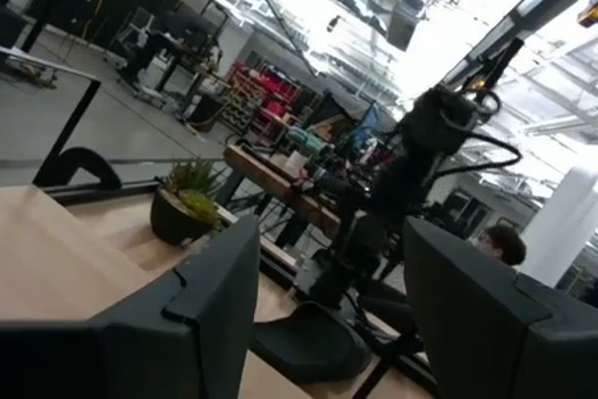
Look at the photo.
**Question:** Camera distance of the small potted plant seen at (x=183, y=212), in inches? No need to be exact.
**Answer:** 25in

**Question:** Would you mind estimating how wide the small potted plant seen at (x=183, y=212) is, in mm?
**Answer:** 94mm

